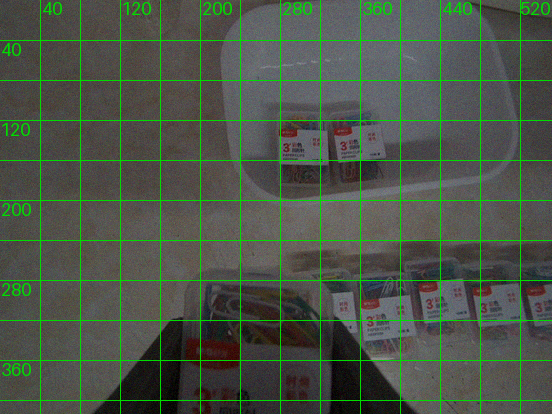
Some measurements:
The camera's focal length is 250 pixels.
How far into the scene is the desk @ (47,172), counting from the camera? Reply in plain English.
The desk @ (47,172) has a depth from the camera of 22.1 cm.

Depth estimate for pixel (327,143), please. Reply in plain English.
Relative to the camera, pixel (327,143) sits at a depth of 23.9 cm.

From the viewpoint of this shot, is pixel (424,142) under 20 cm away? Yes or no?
no

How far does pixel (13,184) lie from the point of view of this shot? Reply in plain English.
Seen from the camera, pixel (13,184) lies at a depth of 21.5 cm.

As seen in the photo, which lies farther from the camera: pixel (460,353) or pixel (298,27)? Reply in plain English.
Seen from the camera, of pixel (460,353) and pixel (298,27) the further one is pixel (460,353).

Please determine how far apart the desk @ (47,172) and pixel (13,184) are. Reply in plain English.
The desk @ (47,172) and pixel (13,184) sit about 3.3 cm from each other.

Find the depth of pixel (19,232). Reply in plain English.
Pixel (19,232) has a depth from the camera of 21.4 cm.

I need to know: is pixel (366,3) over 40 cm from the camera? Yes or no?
no

